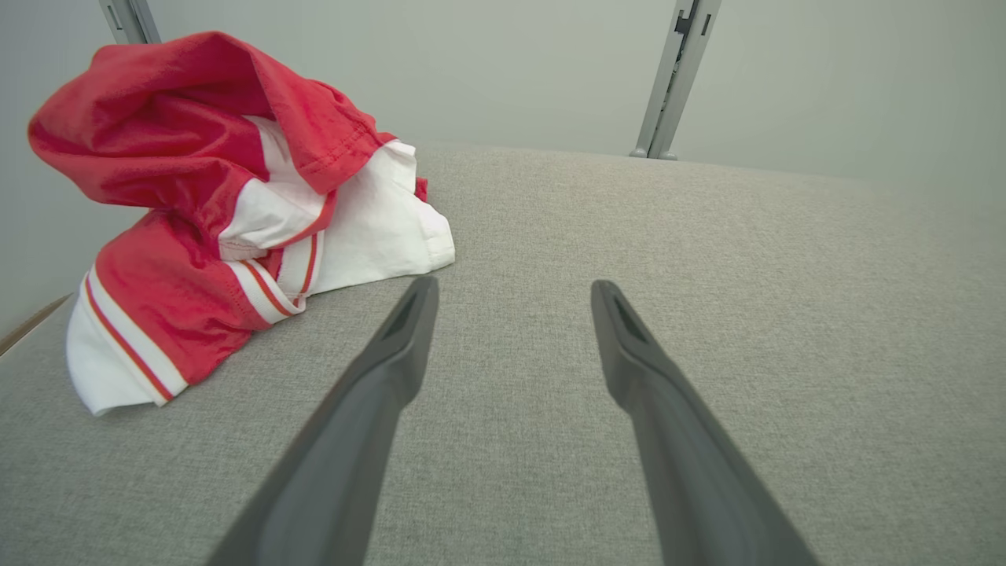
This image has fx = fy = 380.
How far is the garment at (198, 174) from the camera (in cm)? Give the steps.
Actual span ≈ 16.1 cm
Edges: (135, 45), (272, 325)
Span in the image = √((272 − 135)² + (325 − 45)²) = 312 px
Distance = focal length × actual span / span in the image = 380 × 16.1 / 312 = 19.6 cm
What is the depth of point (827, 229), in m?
0.360
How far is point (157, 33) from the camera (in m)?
0.696
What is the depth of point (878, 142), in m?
0.799
